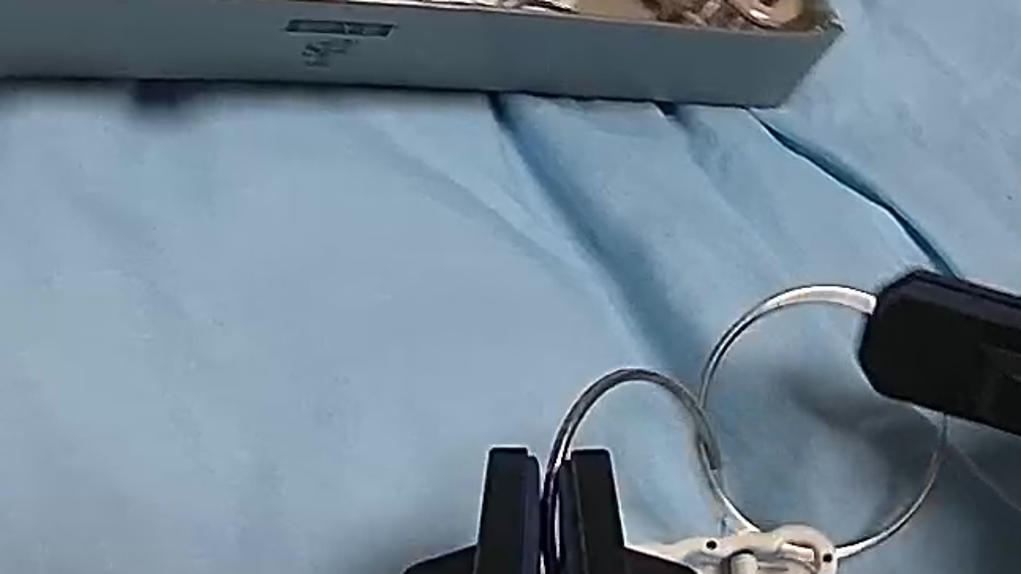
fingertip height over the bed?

~3 centimeters.

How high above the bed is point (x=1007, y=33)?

~4 centimeters.

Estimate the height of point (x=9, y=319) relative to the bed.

~0 centimeters.

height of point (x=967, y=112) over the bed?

~2 centimeters.

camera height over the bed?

~13 centimeters.

